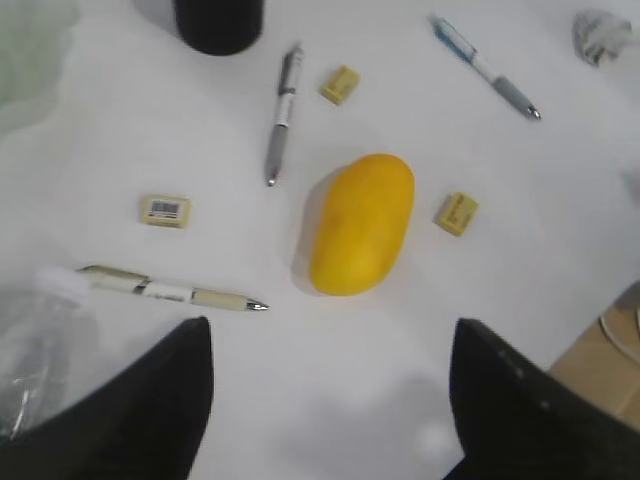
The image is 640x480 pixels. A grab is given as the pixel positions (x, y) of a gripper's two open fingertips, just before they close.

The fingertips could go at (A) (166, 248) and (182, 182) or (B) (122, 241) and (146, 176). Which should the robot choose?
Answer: A

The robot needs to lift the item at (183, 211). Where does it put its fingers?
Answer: [[163, 241], [173, 188]]

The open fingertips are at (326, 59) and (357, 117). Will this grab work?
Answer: Yes

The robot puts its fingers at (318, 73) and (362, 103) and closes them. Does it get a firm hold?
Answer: Yes

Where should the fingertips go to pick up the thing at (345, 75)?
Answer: [[321, 74], [359, 102]]

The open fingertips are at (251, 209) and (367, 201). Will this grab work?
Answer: No

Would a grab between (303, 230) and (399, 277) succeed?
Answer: Yes

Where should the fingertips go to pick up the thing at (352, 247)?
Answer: [[307, 208], [414, 245]]

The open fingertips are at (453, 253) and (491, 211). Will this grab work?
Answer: No

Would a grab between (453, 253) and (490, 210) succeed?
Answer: No

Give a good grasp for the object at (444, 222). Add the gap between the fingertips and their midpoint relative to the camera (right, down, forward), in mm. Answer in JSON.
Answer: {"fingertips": [[433, 200], [478, 229]], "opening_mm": 44, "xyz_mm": [112, -5, 407]}

